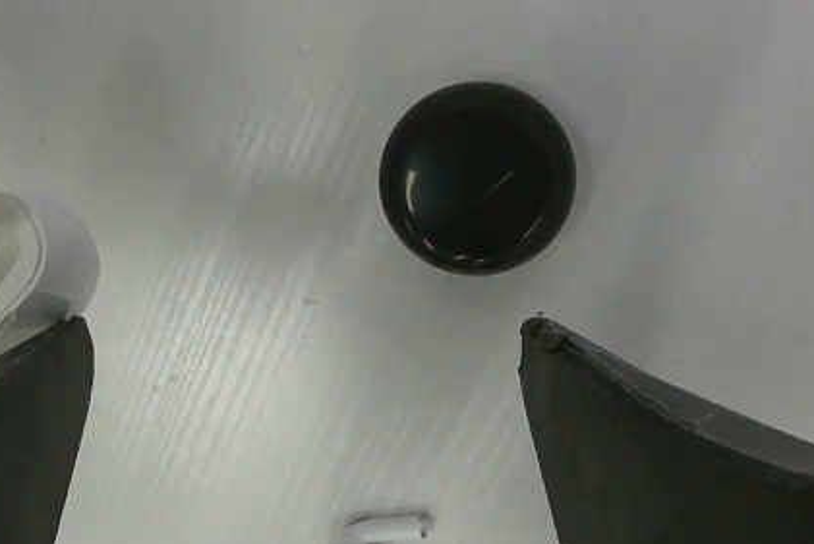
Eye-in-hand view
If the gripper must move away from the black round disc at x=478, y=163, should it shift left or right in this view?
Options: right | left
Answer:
left
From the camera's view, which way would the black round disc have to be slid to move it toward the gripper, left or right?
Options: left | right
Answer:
left
